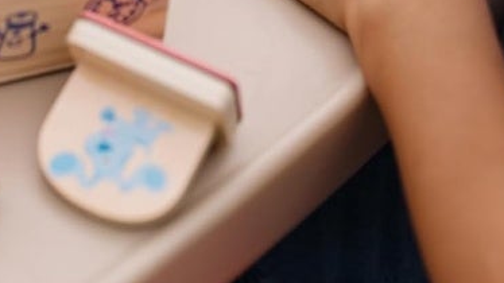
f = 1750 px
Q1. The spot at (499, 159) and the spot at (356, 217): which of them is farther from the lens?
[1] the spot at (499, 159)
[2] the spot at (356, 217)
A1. [2] the spot at (356, 217)

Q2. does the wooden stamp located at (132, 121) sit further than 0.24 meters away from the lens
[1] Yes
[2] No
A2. [1] Yes

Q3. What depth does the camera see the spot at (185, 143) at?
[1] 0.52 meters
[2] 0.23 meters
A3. [1] 0.52 meters

